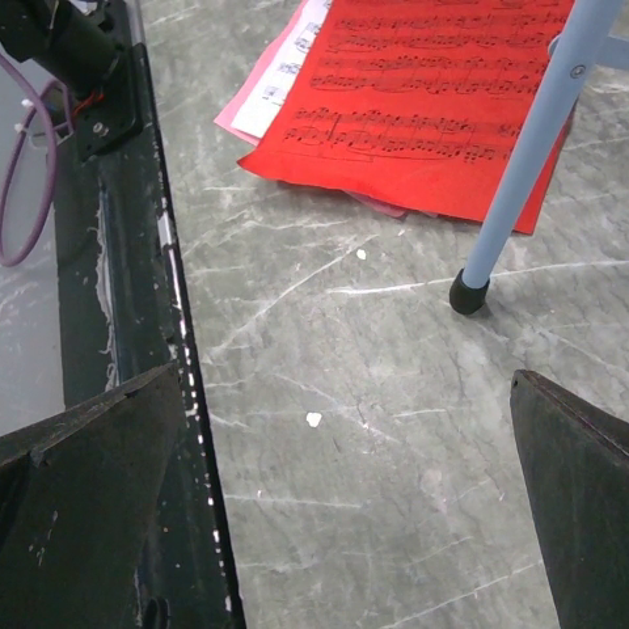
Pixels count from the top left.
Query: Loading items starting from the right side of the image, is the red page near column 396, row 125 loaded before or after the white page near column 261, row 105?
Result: Before.
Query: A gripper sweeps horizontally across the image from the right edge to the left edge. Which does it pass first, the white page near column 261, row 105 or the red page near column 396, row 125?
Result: The red page.
